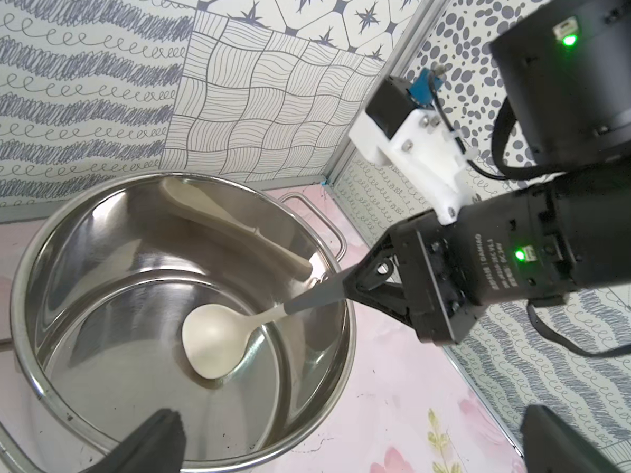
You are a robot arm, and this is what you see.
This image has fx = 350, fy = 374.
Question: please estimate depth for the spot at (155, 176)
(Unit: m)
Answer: roughly 0.357 meters

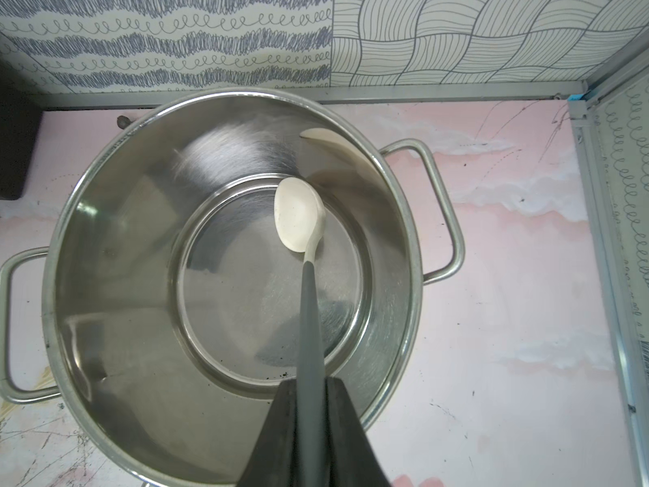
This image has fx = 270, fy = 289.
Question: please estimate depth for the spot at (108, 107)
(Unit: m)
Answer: roughly 0.408 meters

